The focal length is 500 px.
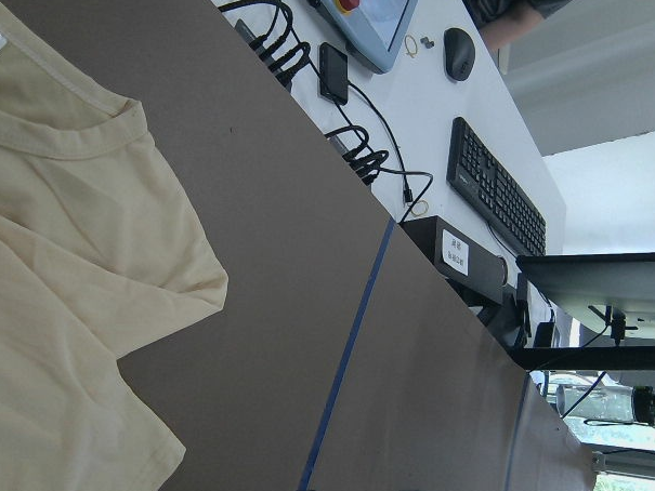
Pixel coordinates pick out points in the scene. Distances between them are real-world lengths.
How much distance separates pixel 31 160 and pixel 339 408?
32.1 centimetres

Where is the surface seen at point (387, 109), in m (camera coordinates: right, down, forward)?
(0.092, -0.210, 0.780)

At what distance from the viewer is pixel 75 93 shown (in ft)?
1.03

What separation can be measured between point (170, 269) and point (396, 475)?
33.0cm

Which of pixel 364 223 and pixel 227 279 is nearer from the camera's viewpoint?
pixel 227 279

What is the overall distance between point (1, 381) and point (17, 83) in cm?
16.8

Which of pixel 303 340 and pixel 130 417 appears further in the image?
pixel 303 340

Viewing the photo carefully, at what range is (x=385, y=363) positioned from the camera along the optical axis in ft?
1.72

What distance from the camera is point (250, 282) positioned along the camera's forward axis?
0.40 m

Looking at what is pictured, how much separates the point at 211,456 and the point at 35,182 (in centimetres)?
21.6

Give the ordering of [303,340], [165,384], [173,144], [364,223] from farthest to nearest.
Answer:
[364,223] → [303,340] → [173,144] → [165,384]

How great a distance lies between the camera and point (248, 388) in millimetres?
387

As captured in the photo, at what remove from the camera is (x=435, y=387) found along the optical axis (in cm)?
59.3

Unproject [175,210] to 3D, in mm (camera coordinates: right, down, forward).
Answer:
(-107, -25, 356)

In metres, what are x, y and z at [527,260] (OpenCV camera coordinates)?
(0.294, 0.021, 0.741)

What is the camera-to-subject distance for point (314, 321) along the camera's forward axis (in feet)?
1.49

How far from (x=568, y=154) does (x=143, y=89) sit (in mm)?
1990

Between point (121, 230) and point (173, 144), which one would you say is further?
point (173, 144)

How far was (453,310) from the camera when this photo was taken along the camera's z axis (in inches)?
25.54

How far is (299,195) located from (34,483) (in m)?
0.29

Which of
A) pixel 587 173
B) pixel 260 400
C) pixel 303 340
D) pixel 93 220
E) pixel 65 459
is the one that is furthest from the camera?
pixel 587 173

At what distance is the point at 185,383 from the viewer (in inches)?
13.70

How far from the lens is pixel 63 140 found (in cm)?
30.4
